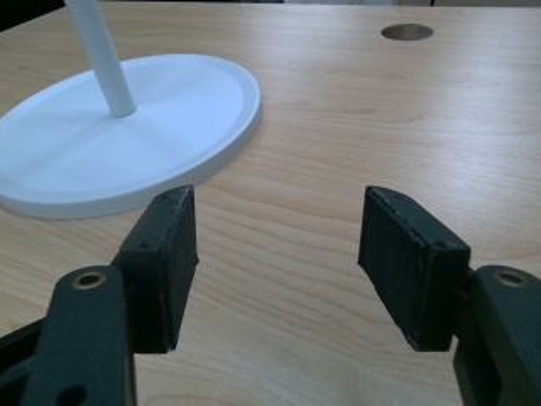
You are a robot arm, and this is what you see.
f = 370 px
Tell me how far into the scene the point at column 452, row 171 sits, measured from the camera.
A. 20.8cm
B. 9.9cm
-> A
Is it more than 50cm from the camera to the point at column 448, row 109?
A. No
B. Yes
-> A
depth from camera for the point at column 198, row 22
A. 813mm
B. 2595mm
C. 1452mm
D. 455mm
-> D
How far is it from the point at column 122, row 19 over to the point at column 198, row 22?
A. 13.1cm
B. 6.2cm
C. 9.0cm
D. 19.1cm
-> A
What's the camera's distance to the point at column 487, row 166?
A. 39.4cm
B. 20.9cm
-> B
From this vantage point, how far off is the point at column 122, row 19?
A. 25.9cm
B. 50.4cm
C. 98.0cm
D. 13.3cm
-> B
